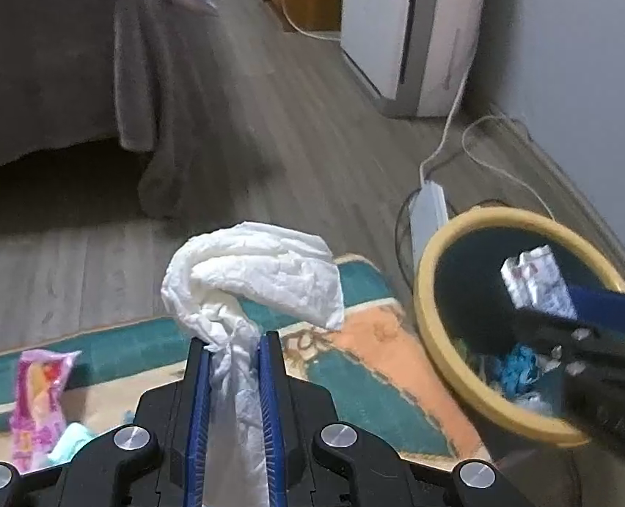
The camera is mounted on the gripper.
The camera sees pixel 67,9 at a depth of 532mm.
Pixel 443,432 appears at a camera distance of 316mm.
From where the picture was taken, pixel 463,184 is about 933mm away.
